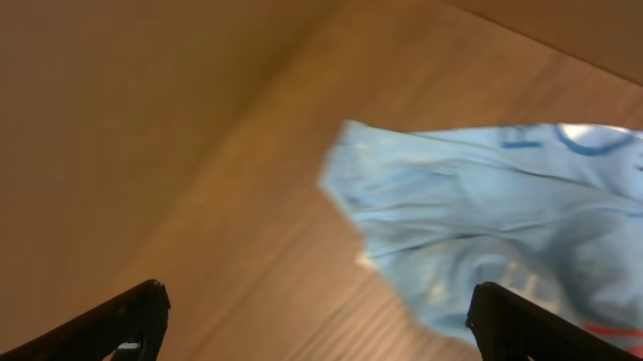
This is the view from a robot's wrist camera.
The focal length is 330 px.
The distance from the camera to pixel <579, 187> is 10.8 in.
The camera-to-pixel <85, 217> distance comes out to 14.2 in.
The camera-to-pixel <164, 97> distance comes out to 13.1 in.
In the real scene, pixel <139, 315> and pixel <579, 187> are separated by 13.1 in, point to point.
